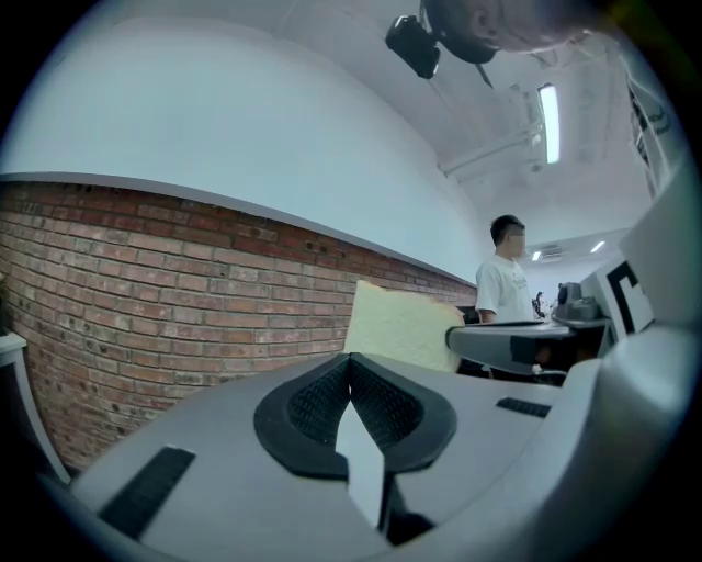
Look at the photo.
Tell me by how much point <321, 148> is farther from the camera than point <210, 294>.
171 millimeters
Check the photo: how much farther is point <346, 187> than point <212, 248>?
226 millimeters
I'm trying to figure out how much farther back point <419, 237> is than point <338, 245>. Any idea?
256 millimeters
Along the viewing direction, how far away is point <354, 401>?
98 millimeters
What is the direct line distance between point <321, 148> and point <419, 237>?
818 millimeters
